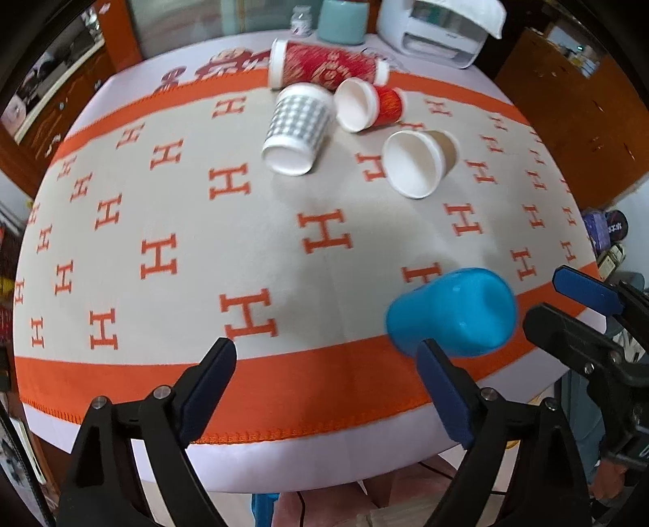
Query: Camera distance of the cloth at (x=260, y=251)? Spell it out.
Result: twenty-three centimetres
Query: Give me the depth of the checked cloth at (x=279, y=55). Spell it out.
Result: not in frame
